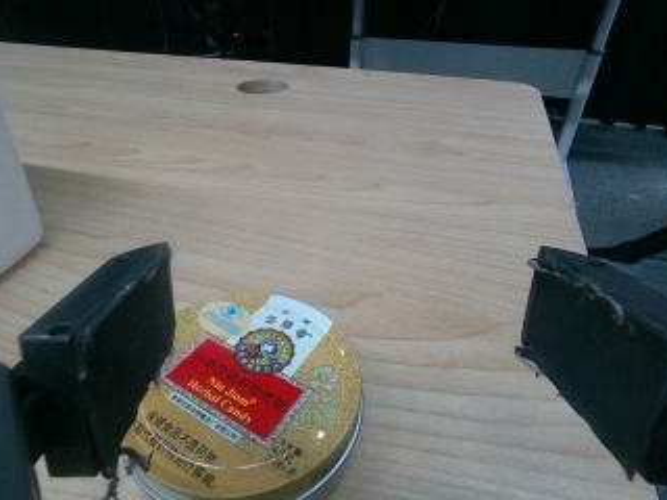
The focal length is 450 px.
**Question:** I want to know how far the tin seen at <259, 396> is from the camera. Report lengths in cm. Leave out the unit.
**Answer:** 12.3

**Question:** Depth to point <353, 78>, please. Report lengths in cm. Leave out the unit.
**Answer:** 45.3

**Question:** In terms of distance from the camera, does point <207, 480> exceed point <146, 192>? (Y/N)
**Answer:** N

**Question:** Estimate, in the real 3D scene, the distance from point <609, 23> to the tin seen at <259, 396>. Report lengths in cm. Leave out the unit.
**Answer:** 146.2

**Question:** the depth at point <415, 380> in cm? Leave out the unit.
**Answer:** 15.9

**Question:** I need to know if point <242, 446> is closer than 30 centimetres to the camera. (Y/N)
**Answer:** Y

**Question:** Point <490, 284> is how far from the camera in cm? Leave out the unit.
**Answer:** 20.2

